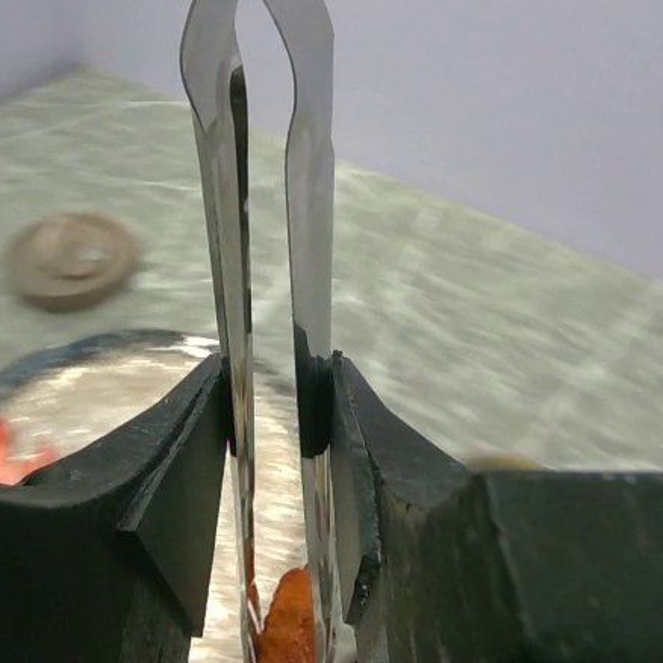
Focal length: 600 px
**For a two-finger grasp, how wide is the beige round lid at (67, 261)? Answer in a sentence.**
My estimate is 4.5 inches.

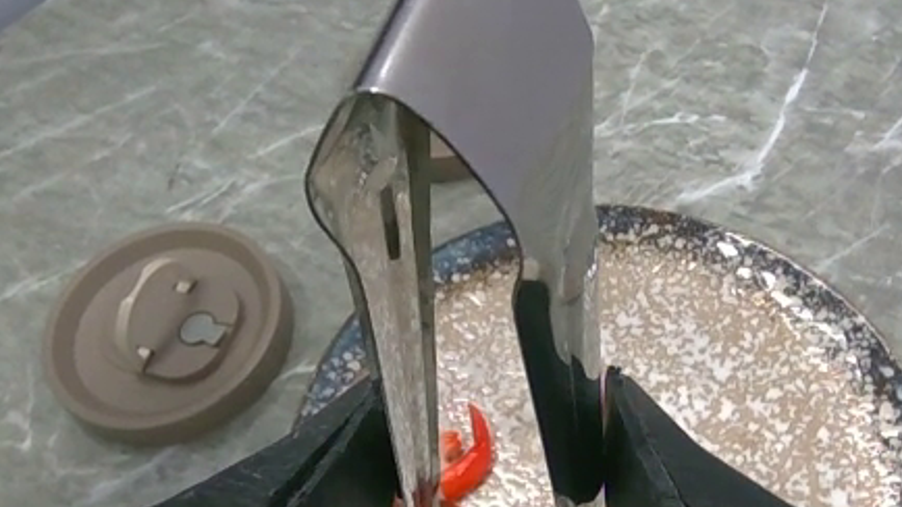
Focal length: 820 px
**For a two-finger grasp, how wide is the round tan lid at (167, 337)? Answer in a sentence.**
My estimate is 4.5 inches.

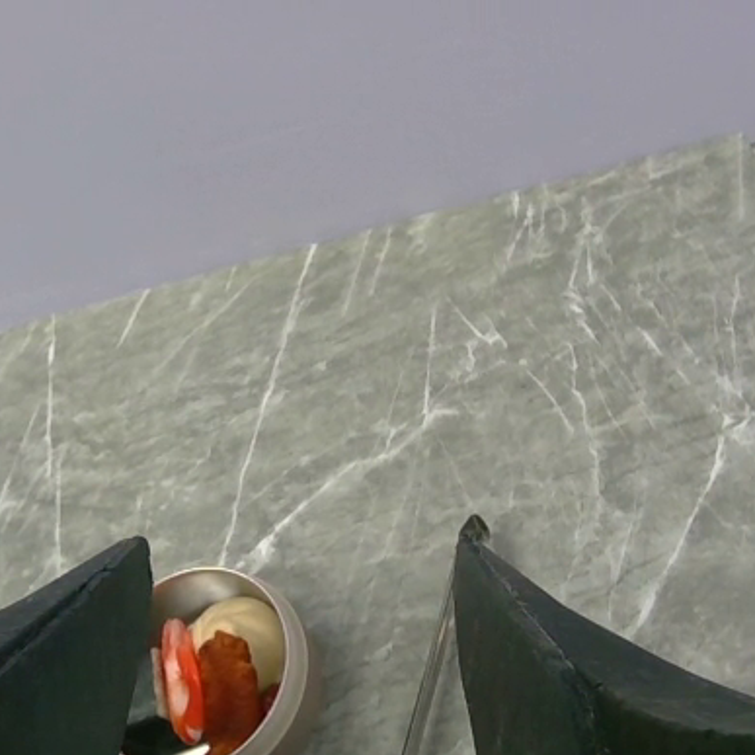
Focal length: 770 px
**For a two-finger grasp, how wide is the food at (221, 662)? Answer in a sentence.**
My estimate is 2.6 inches.

